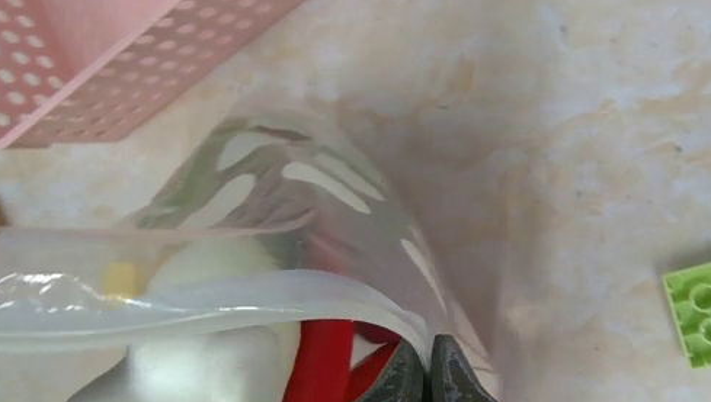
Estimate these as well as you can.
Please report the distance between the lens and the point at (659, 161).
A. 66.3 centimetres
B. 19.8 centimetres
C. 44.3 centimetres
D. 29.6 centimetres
D. 29.6 centimetres
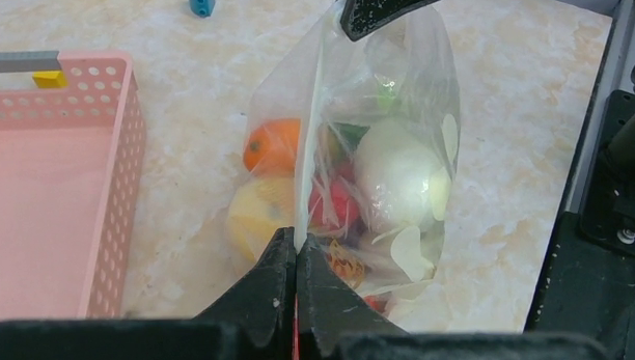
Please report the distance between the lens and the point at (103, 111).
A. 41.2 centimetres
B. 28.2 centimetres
A. 41.2 centimetres
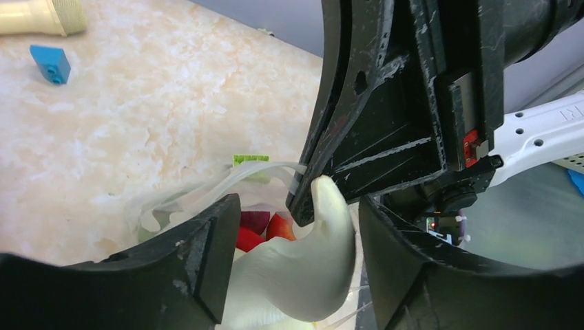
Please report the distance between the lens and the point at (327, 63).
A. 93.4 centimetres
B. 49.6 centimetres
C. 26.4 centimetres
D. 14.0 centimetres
D. 14.0 centimetres
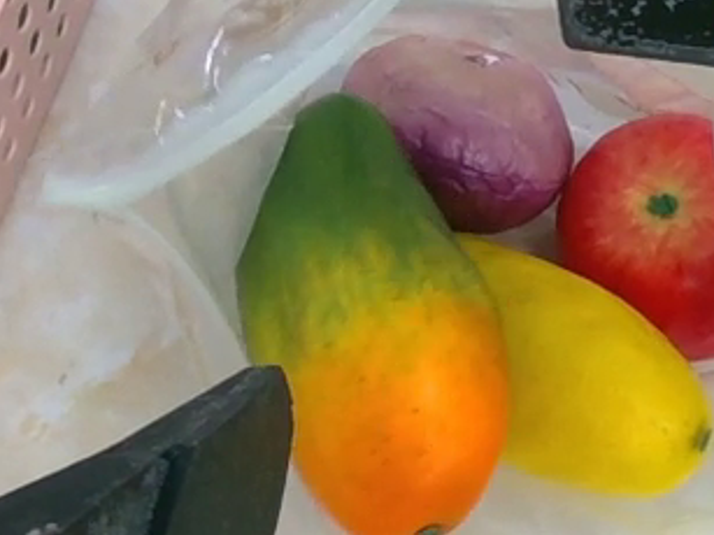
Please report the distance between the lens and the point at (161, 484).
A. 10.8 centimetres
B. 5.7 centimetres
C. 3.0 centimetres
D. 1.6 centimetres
A. 10.8 centimetres
